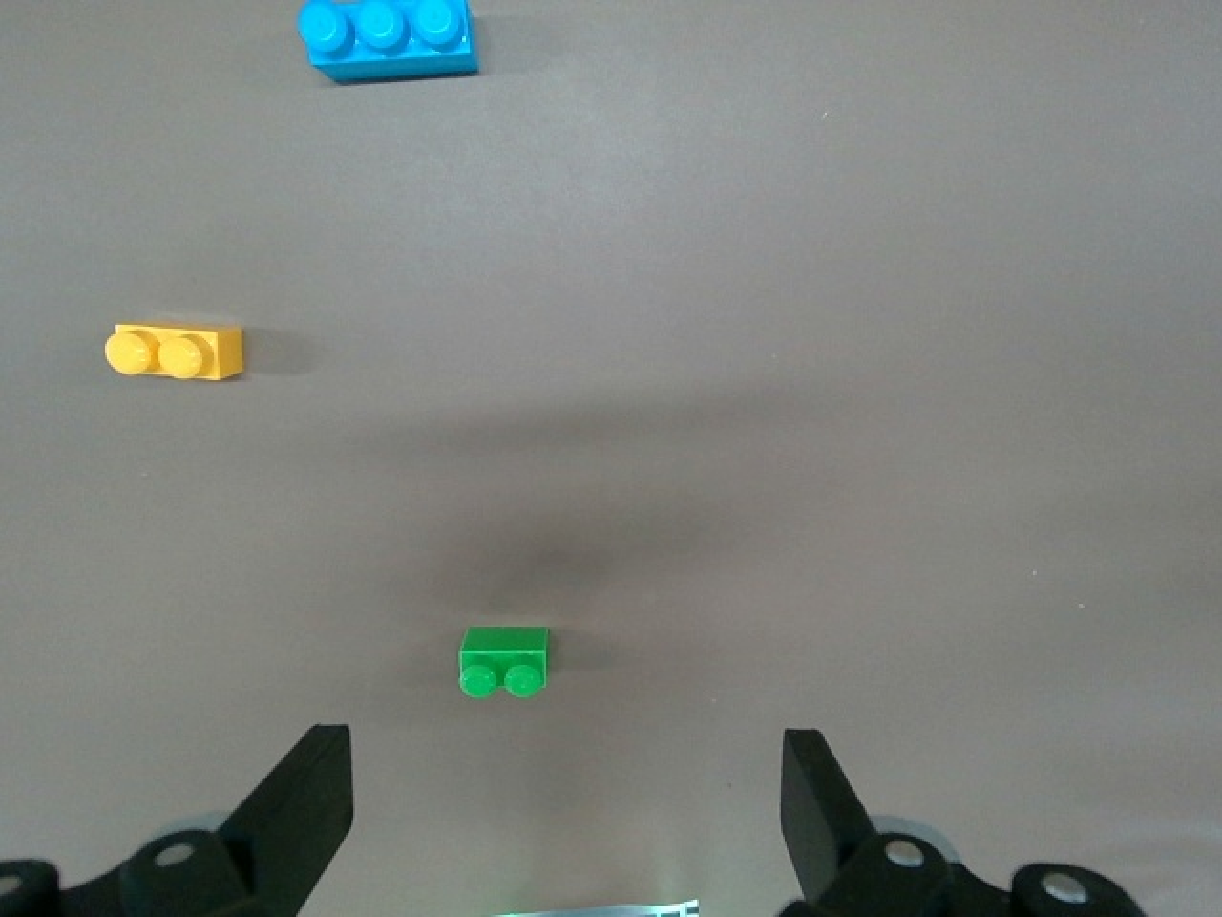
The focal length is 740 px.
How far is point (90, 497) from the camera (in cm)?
52.9
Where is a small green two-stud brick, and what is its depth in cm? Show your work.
Position in the image: (505, 661)
Opposite edges: (459, 662), (548, 662)
Span in pixels = 548 − 459 = 89 px
Physical span ≈ 6.6 cm
Distance from the camera = focal length × physical span / span in pixels = 740 × 6.6 / 89 = 54.9 cm
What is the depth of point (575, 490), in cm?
54.7
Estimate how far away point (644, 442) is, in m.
0.540
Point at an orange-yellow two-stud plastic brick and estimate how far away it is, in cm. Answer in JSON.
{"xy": [174, 352], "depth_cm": 45.3}
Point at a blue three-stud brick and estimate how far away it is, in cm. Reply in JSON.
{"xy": [386, 35], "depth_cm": 41.4}
